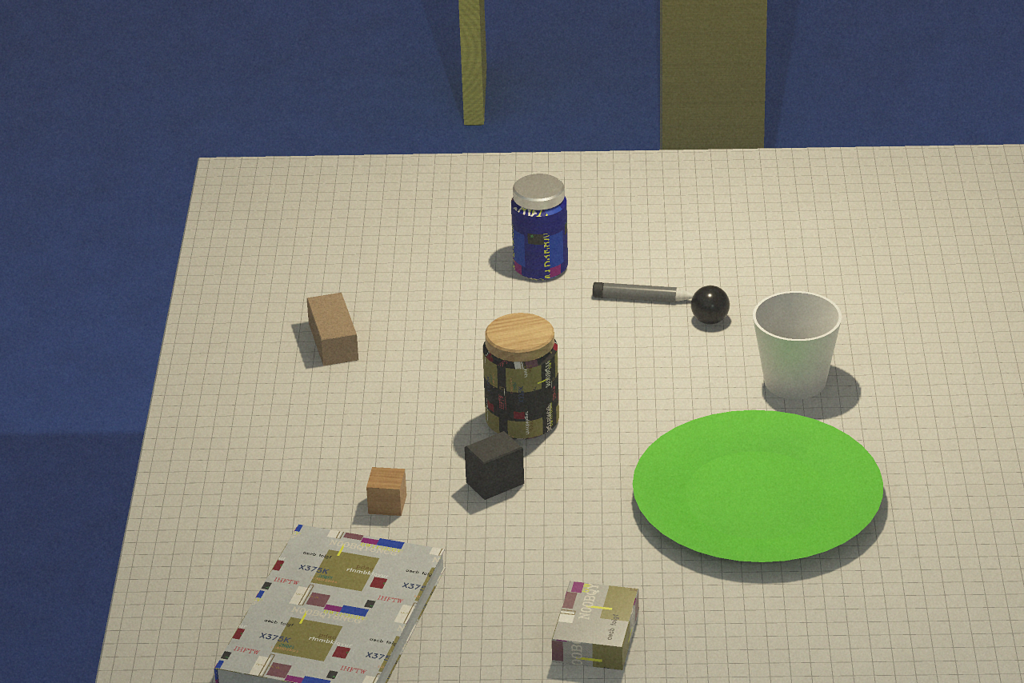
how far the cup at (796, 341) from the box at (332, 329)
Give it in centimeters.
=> 50 centimetres
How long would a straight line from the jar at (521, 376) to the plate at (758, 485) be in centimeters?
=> 26 centimetres
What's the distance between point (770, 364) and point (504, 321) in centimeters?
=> 28 centimetres
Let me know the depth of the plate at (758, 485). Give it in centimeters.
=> 298 centimetres
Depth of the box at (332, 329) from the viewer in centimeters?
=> 318 centimetres
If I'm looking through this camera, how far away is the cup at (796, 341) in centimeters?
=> 305 centimetres
